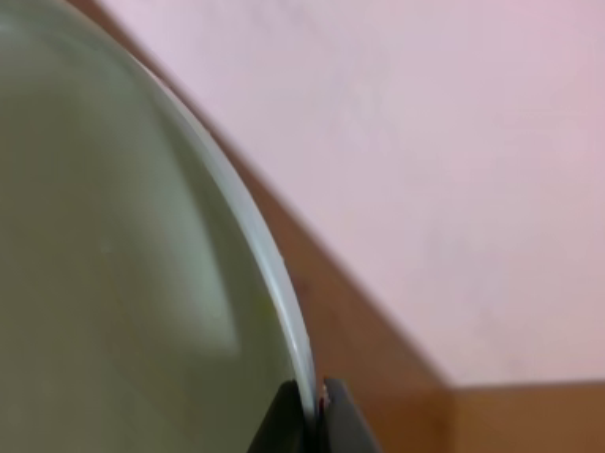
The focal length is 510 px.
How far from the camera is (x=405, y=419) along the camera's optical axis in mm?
738

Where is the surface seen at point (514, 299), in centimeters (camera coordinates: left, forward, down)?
(-25.5, 61.9, 8.8)

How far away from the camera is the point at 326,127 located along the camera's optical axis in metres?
0.470

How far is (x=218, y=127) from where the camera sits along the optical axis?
1.617 ft

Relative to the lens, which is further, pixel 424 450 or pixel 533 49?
pixel 424 450

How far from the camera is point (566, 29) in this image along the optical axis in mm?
362

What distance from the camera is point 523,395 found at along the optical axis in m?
0.723

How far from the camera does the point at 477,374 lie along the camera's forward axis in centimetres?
78.4

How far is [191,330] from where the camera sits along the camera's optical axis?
103 millimetres

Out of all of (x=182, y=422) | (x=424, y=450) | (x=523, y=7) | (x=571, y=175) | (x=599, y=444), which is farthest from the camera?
(x=424, y=450)

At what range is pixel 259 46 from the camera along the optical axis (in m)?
0.416

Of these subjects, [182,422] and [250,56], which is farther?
[250,56]

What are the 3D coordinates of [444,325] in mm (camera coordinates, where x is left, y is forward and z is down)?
(-192, 695, 135)

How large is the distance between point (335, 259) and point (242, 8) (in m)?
0.322

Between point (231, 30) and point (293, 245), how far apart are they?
0.864 ft

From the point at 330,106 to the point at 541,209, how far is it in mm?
229

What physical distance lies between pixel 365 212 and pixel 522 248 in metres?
0.172

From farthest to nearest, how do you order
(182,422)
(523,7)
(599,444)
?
1. (599,444)
2. (523,7)
3. (182,422)

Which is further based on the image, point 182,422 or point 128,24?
point 128,24

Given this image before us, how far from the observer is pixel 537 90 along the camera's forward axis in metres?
0.401

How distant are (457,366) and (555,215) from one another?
1.170 ft

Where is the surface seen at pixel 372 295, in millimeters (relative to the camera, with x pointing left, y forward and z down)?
(-91, 675, 92)

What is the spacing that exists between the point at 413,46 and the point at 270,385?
350 mm
